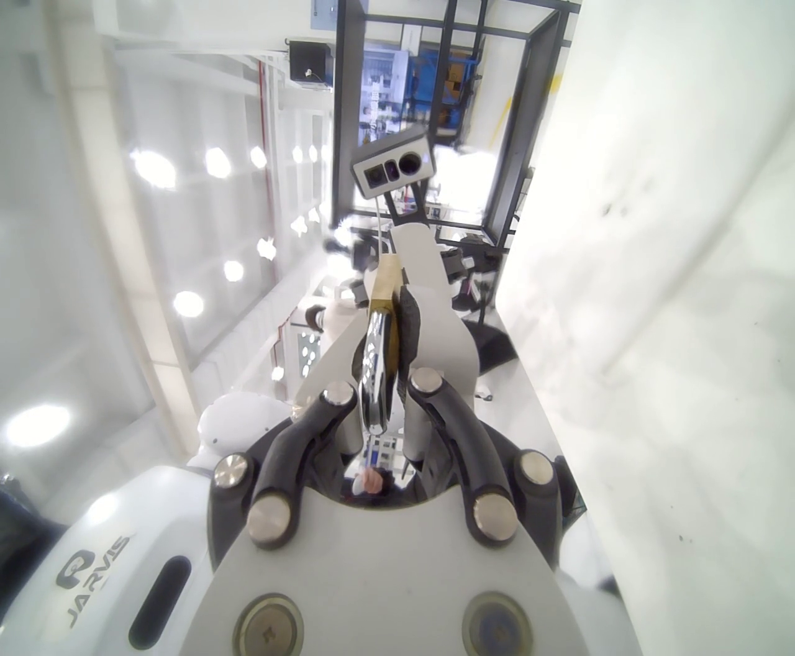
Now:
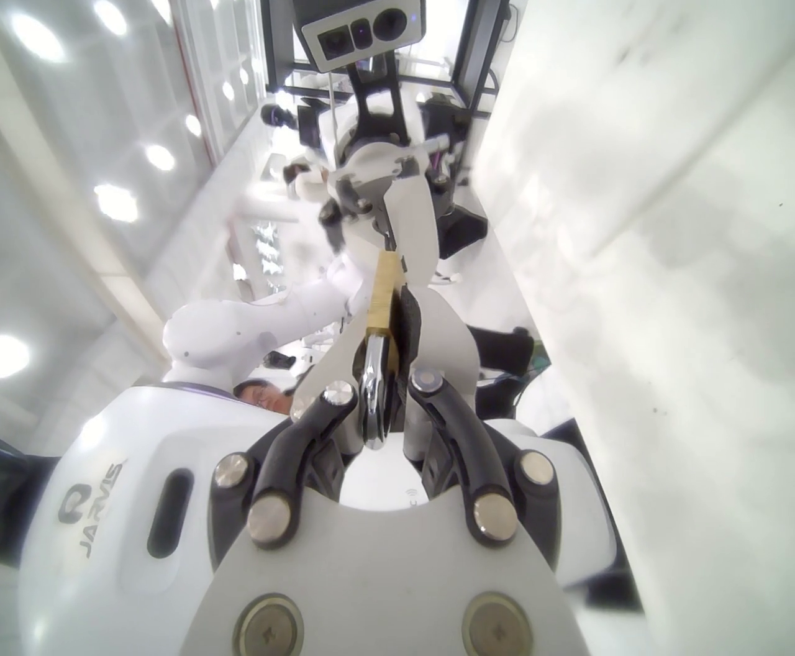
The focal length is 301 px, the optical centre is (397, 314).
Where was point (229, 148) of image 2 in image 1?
[291, 268]
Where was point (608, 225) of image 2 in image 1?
[613, 345]
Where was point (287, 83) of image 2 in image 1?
[347, 224]
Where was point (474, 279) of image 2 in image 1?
[510, 398]
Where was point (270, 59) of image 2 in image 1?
[335, 205]
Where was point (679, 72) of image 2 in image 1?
[653, 220]
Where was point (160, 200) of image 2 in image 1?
[224, 304]
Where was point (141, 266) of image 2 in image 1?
[193, 359]
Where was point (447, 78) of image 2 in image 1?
[479, 223]
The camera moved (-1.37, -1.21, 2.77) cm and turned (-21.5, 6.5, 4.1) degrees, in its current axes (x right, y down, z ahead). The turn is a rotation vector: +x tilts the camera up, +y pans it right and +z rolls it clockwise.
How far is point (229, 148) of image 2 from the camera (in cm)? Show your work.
Match in image 1: (291, 268)
Lens distortion: small
Without the rotation = (291, 268) rotated by (21.5, -6.5, -4.1) degrees = (224, 144)
Parallax in x = 224 - 229 = -5 px, too small to triangulate
Depth by eye ≈ 442.4 cm
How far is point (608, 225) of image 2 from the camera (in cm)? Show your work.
Match in image 1: (613, 345)
Lens distortion: small
Without the rotation = (613, 345) rotated by (21.5, -6.5, -4.1) degrees = (570, 217)
Parallax in x = 570 - 608 = -38 px
Pixels from centre = 570 - 397 = 173 px
Depth = (focal length × move right - pixels from centre × move ahead) / parallax = (301 × (-1.37) - 173 × 2.77) / (-38) = (-412.37 - 479.21) / (-38) = -891.58 / (-38) = 23.5 cm
